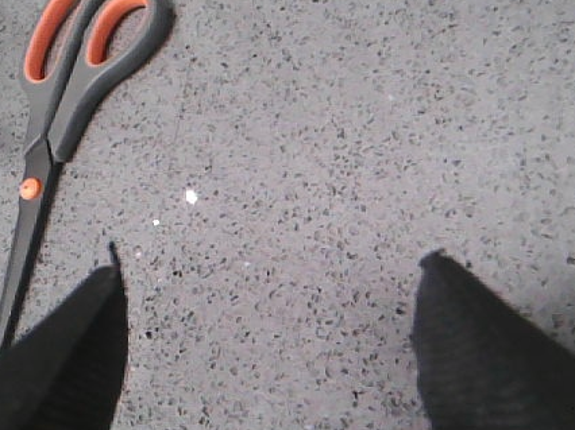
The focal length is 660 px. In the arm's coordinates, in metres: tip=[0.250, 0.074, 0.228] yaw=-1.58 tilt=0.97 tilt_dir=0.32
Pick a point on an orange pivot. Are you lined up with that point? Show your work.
Orange pivot: pixel (30, 190)
Where the gripper would land, going straight down: (437, 396)
Offset right in the image: about -0.165 m
Offset up in the image: about 0.098 m
Image right, in the arm's axes = (cos(yaw), sin(yaw)) = (cos(-1.58), sin(-1.58)) = (-0.009, -1.000)
Image up, in the arm's axes = (-sin(yaw), cos(yaw)) = (1.000, -0.009)
Move = offset right * image right + offset up * image up = -0.165 * (-0.009, -1.000) + 0.098 * (1.000, -0.009) = (0.099, 0.164) m
Goal = tip + move = (0.250, 0.074) + (0.099, 0.164) = (0.349, 0.238) m
Distance to move = sqrt(0.099^2 + 0.164^2) = 0.192 m
Lined up (within 0.02 m)? 0.192 >= 0.02, so no
